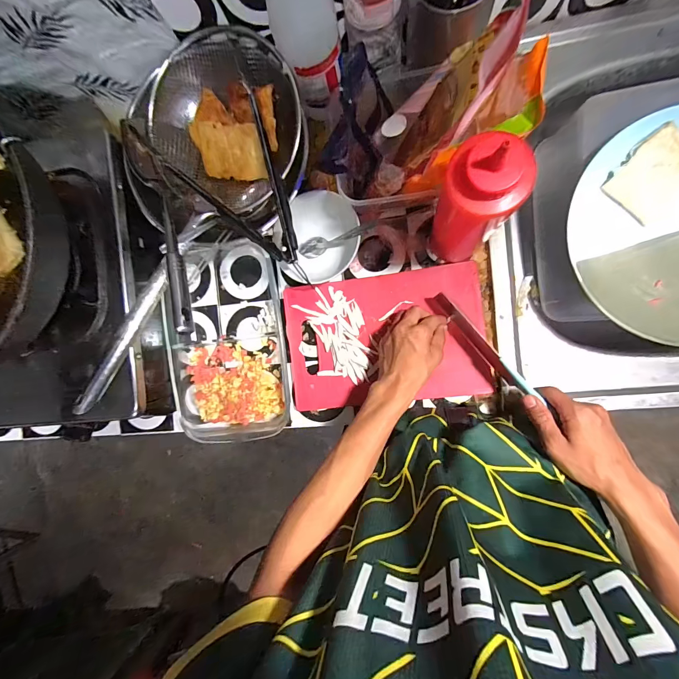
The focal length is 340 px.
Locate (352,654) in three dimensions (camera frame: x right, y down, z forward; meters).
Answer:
(0.008, 0.189, 0.205)

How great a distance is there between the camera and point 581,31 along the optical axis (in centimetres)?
43.2

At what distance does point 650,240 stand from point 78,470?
6.572 feet

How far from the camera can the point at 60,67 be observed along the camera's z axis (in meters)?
0.443

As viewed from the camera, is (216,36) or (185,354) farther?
(185,354)

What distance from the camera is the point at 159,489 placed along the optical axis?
1.396 meters

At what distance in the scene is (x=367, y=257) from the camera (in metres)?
0.490

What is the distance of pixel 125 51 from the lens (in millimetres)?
424

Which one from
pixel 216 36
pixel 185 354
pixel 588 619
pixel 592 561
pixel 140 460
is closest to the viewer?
pixel 588 619

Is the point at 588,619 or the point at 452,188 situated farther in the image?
the point at 452,188

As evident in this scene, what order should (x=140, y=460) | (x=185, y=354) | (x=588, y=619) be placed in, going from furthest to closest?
(x=140, y=460) → (x=185, y=354) → (x=588, y=619)

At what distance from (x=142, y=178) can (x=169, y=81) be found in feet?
0.417

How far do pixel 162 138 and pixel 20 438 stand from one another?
0.577 m

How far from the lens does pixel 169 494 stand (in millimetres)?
1405

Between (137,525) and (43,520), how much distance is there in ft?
1.620

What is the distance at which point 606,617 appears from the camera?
0.703ft

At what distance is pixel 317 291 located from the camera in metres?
0.501

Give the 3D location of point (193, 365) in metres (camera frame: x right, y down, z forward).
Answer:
(-0.226, 0.041, 0.530)

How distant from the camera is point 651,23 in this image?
0.413m

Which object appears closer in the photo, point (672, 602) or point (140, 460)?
point (672, 602)

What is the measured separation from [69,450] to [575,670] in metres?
1.870

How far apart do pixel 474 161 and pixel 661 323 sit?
1.057 feet

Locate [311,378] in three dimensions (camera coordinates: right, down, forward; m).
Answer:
(-0.041, 0.058, 0.509)
